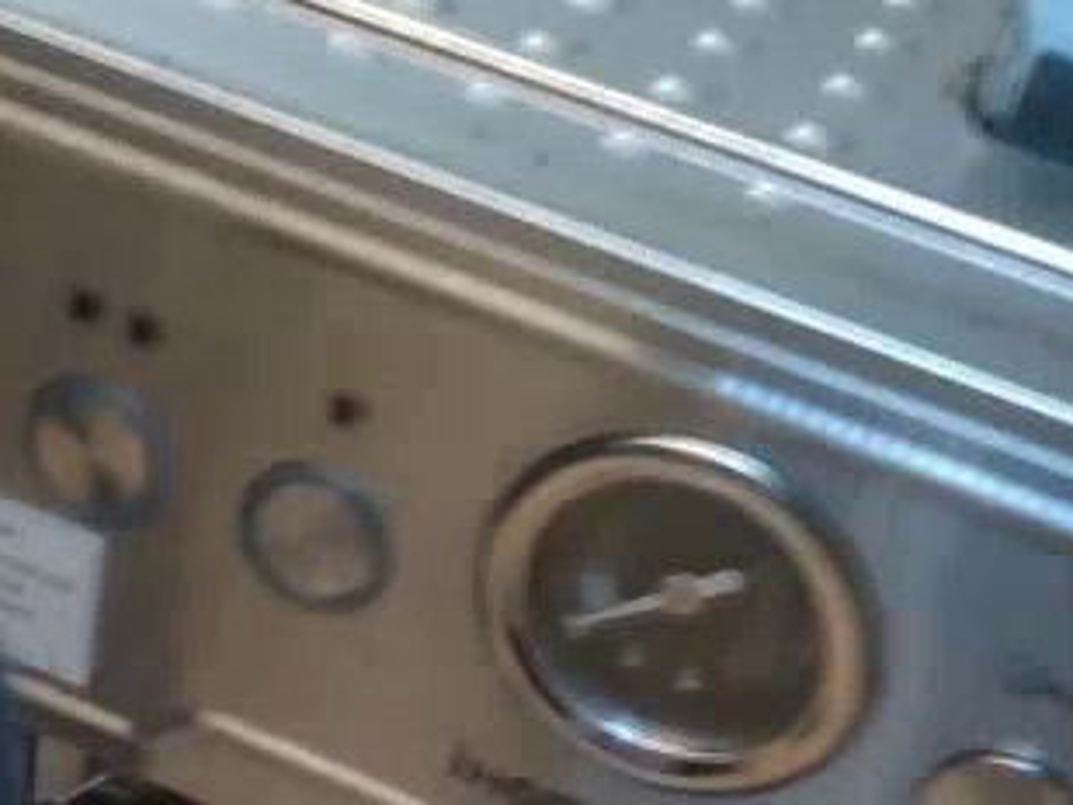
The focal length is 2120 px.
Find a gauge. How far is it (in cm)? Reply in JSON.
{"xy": [675, 612], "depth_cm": 24.4}
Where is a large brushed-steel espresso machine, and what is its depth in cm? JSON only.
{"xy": [512, 196], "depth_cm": 23.3}
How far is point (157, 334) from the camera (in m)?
0.251
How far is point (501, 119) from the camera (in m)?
0.247
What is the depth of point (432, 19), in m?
0.268
